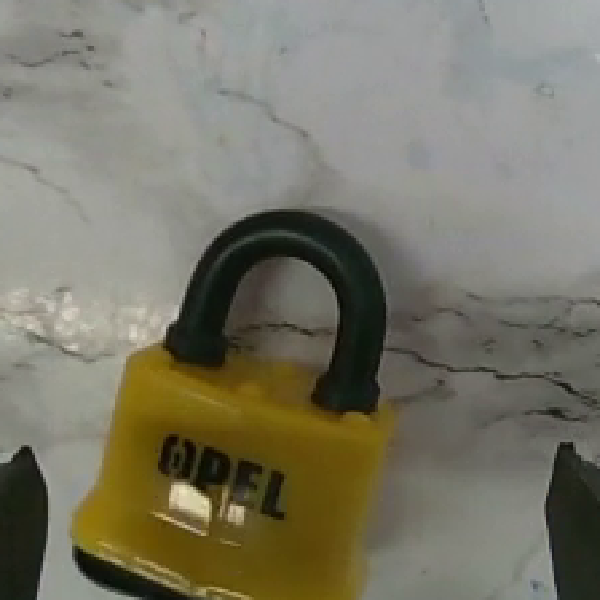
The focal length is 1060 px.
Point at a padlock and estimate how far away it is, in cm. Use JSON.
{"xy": [226, 512], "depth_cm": 16.5}
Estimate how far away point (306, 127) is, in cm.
17.4
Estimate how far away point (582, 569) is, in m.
0.131
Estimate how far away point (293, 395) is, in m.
0.171
